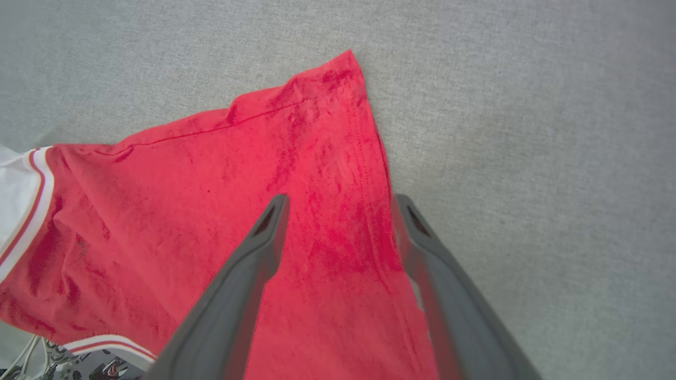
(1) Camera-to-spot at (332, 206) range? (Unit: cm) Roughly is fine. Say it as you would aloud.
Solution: Nineteen centimetres.
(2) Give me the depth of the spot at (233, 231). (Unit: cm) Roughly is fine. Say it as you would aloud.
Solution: Twenty centimetres.
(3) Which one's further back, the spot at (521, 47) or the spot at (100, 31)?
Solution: The spot at (100, 31).
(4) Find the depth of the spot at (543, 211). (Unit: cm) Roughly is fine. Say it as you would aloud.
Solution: Seventeen centimetres.
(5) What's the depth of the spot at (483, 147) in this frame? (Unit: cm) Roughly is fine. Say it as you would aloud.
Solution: Eighteen centimetres.
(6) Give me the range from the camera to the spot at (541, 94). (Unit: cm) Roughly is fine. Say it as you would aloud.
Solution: Eighteen centimetres.
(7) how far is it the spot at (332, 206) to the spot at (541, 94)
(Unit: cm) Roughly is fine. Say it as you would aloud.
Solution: Seventeen centimetres.
